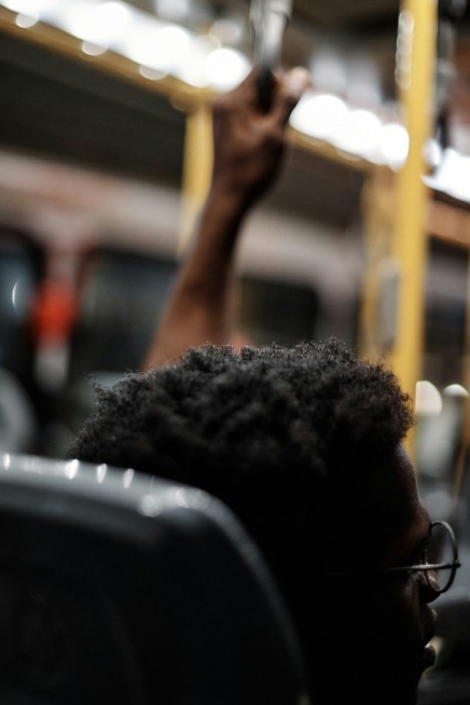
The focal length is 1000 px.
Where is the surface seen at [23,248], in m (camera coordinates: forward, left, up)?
(6.67, 1.42, 0.70)

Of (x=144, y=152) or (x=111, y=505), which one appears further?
(x=144, y=152)

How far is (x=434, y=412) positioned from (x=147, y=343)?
6.98ft

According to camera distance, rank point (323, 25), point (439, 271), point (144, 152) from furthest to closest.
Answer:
point (439, 271) > point (144, 152) > point (323, 25)

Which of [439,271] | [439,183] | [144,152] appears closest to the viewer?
[439,183]

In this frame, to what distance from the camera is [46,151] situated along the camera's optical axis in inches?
237

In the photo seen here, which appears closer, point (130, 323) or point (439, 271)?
point (130, 323)

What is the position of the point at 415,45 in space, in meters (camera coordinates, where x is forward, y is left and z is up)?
(1.92, -0.35, 0.59)

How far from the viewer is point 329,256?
8.17 metres

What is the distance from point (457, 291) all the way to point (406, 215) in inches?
274

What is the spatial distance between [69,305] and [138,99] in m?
2.41

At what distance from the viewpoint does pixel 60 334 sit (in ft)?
22.9

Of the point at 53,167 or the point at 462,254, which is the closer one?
the point at 53,167

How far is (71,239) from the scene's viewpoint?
6798 mm

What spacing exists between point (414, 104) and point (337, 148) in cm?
147

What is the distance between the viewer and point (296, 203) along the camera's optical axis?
709 centimetres

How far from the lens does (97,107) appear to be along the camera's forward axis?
5054 mm

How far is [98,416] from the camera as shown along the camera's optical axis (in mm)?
938

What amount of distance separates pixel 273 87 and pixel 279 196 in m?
5.37

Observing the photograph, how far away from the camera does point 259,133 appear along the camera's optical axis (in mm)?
1674

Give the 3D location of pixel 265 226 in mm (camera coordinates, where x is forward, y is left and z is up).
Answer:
(7528, -231, 947)

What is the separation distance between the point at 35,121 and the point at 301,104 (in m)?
2.61

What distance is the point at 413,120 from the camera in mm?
1904
